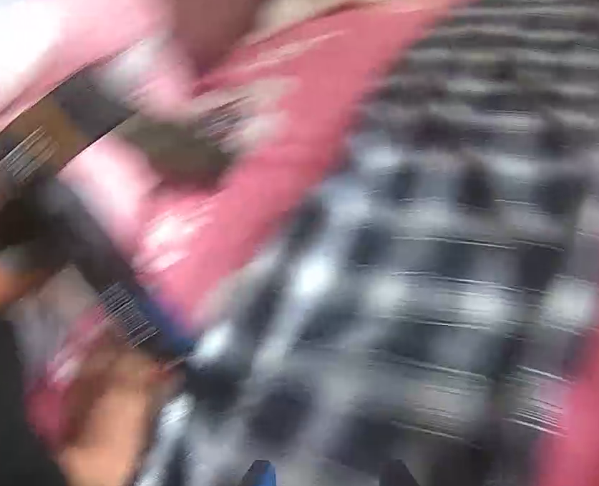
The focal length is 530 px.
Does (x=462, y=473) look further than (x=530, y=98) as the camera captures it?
No

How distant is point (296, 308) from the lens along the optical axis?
310mm

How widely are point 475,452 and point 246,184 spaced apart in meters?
0.31

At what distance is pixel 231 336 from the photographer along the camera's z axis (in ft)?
1.03

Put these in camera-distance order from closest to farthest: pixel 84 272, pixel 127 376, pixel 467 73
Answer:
pixel 84 272, pixel 127 376, pixel 467 73

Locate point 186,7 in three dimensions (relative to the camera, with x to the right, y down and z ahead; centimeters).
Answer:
(-17.4, -36.9, 75.8)

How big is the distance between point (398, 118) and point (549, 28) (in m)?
0.19

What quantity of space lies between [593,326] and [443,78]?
28.0 cm

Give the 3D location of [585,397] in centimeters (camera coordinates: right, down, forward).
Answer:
(12.0, 6.0, 19.4)

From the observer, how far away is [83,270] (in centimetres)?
24.7

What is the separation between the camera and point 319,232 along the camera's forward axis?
1.169 feet

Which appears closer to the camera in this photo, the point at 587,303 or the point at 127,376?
the point at 587,303

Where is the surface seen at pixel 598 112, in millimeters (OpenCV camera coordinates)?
(197, -97, 315)

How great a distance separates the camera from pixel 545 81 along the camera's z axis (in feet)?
1.21

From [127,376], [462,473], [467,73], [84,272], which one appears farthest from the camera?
[467,73]

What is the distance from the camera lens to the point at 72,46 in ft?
1.58

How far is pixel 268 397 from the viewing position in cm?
26.8

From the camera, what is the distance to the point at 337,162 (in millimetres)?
407

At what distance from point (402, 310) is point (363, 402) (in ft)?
0.19

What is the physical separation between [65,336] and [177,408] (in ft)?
0.39

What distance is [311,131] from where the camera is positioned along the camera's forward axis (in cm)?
45.8

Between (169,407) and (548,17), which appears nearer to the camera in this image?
(169,407)

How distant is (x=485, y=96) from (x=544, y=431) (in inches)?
10.86
